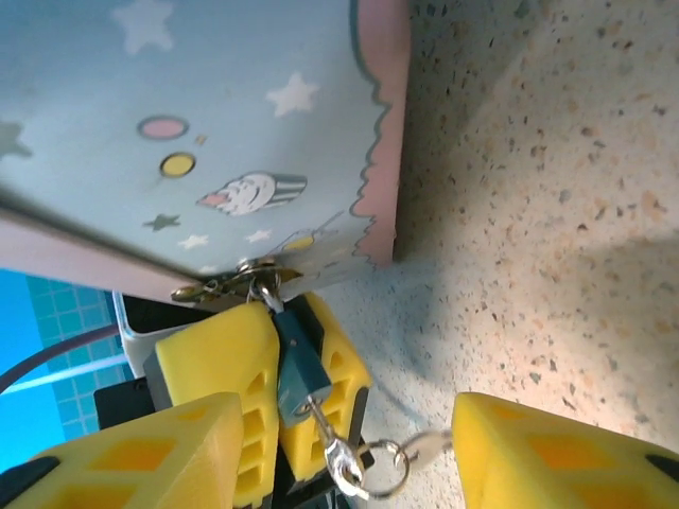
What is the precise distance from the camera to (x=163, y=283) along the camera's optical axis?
111 mm

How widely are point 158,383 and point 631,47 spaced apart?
0.15 m

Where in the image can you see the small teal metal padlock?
(298,373)

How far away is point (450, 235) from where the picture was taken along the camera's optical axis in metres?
0.14

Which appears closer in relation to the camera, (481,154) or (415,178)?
(481,154)

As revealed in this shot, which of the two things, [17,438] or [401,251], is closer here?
[401,251]

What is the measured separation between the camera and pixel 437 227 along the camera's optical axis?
0.15 metres

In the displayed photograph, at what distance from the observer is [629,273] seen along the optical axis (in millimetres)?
82

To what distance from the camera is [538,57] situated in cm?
9.1

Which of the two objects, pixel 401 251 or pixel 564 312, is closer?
pixel 564 312

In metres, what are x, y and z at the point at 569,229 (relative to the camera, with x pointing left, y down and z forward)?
(-0.052, -0.007, 0.094)

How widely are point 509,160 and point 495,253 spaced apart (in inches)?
1.11

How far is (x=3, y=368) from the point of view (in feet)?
2.21

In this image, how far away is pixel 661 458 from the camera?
0.204 ft

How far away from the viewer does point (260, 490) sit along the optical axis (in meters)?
0.12

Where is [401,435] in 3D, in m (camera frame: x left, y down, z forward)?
(-0.037, 0.108, 0.252)

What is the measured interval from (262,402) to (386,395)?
6.55 inches

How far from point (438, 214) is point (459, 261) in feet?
0.06

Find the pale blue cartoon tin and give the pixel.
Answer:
(203, 117)
